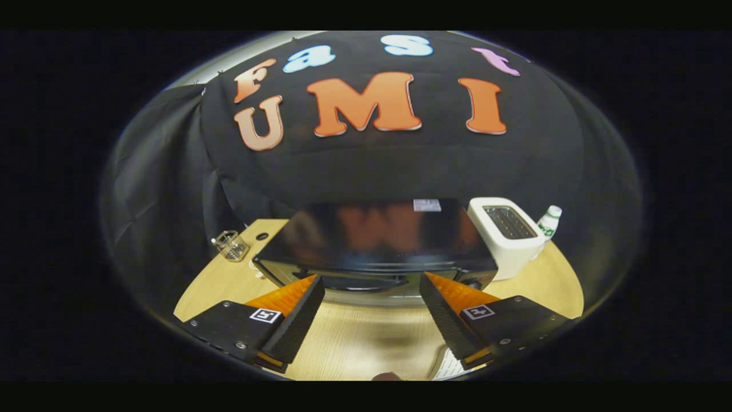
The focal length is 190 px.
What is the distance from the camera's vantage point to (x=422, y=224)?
1.020 feet

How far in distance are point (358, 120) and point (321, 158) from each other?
0.644 ft

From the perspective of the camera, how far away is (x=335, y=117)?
1.602ft

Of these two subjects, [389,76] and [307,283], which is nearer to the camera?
[307,283]

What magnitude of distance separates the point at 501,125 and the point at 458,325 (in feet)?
1.987

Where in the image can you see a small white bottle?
[549, 222]

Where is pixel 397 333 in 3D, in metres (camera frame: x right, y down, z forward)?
(0.049, 0.259, 0.280)

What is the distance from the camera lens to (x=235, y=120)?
0.537 metres

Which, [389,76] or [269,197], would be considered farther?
[269,197]

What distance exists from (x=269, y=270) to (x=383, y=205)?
0.271 metres

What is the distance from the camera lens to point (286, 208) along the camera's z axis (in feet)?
2.598

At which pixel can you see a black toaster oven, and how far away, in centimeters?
(375,237), 29.0 centimeters

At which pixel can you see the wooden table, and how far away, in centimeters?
(366, 337), 27.9 centimeters

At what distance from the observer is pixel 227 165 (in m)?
0.704

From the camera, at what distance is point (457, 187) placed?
21.75 inches

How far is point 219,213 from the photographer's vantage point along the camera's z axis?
844 millimetres

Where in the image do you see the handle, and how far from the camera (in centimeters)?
(357, 278), 23.6 centimeters

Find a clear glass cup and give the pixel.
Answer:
(231,245)

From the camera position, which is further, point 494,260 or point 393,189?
point 393,189

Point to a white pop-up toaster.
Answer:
[506,234]

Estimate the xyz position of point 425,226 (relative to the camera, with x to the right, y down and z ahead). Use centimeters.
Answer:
(9.1, 2.4, 30.4)

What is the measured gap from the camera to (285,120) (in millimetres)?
521

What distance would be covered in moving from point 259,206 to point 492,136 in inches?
40.73
